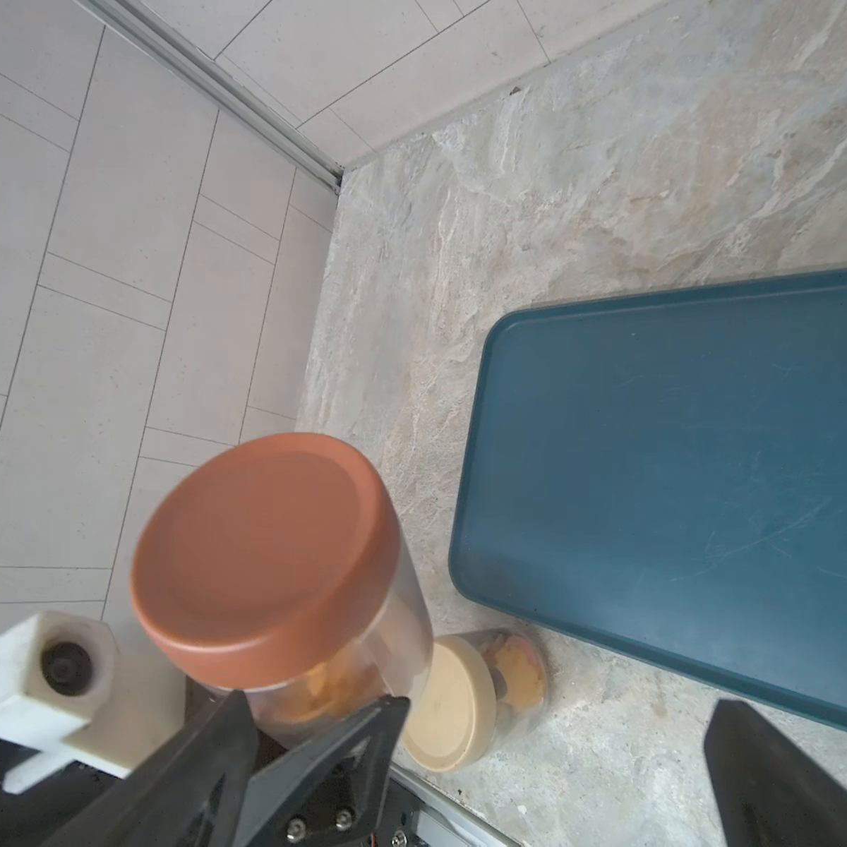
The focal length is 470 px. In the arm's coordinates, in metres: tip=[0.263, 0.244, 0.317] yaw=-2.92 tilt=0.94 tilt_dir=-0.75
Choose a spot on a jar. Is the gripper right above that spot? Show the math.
Jar: at (482, 701)
Spot straight below the gripper: (750, 631)
Gap right in the picture ≈ -0.154 m
Gap up in the picture ≈ -0.045 m
Picture right, in the arm's axes = (cos(yaw), sin(yaw)) = (cos(-2.92), sin(-2.92)) = (-0.976, -0.220)
Picture up, in the arm's axes = (-sin(yaw), cos(yaw)) = (0.220, -0.976)
Move = gap right · picture right + gap up · picture up = -0.154 · (-0.976, -0.220) + (-0.045) · (0.220, -0.976) = (0.140, 0.078) m
New position = tip + move = (0.263, 0.244) + (0.140, 0.078) = (0.403, 0.322) m
Length of the move = √(0.140² + 0.078²) = 0.160 m
Lined up (within 0.02 m)? 0.160 ≥ 0.02, so no
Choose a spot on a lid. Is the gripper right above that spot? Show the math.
Lid: at (449, 728)
Spot straight below the gripper: (750, 631)
Gap right in the picture ≈ -0.177 m
Gap up in the picture ≈ -0.063 m
Picture right, in the arm's axes = (cos(yaw), sin(yaw)) = (cos(-2.92), sin(-2.92)) = (-0.976, -0.220)
Picture up, in the arm's axes = (-sin(yaw), cos(yaw)) = (0.220, -0.976)
Move = gap right · picture right + gap up · picture up = -0.177 · (-0.976, -0.220) + (-0.063) · (0.220, -0.976) = (0.159, 0.100) m
New position = tip + move = (0.263, 0.244) + (0.159, 0.100) = (0.422, 0.344) m
Length of the move = √(0.159² + 0.100²) = 0.188 m
Lined up (within 0.02 m)? 0.188 ≥ 0.02, so no
